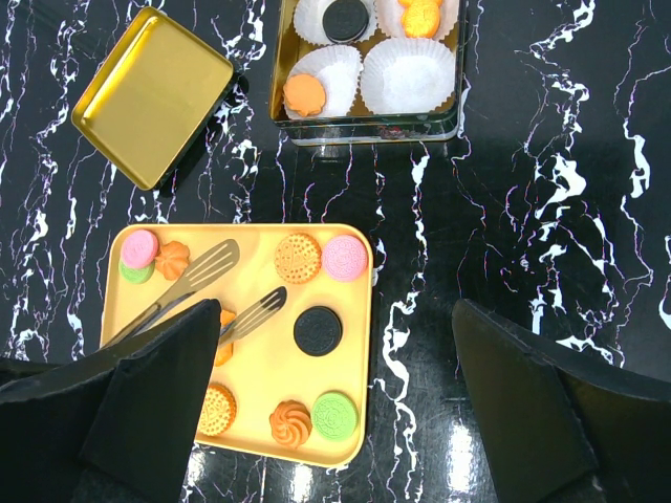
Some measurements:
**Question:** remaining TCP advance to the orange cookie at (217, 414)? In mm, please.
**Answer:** Still 59 mm.

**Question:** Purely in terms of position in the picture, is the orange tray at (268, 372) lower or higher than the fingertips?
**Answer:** In the picture, the orange tray at (268, 372) appears lower than the fingertips.

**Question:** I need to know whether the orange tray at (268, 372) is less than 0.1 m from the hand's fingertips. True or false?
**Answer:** false

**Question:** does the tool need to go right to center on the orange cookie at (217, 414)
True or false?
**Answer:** false

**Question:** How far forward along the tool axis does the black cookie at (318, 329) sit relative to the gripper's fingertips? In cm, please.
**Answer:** Estimated 11.2 cm.

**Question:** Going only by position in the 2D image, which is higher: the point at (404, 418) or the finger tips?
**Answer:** The finger tips are higher in the 2D image.

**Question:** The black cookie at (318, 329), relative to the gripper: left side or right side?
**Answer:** Going by the photo, left.

